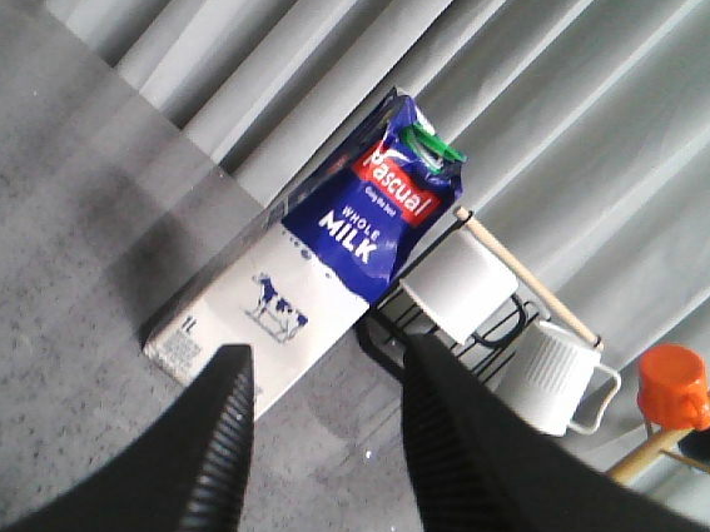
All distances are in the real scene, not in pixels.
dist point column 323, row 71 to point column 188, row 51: 16.8 centimetres
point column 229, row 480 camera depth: 9.4 centimetres
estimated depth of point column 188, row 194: 58.9 centimetres
